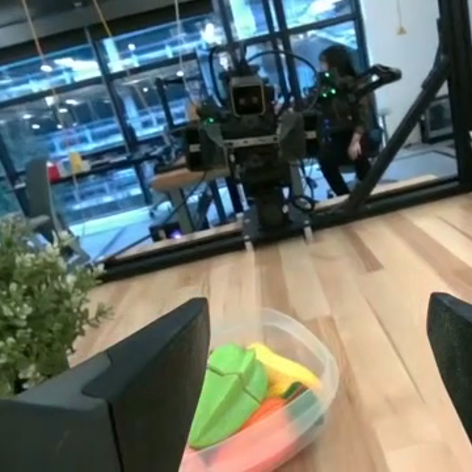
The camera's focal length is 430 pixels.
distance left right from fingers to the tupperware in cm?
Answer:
Left 2.0 cm.
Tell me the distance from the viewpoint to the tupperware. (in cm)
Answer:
28.0 cm.
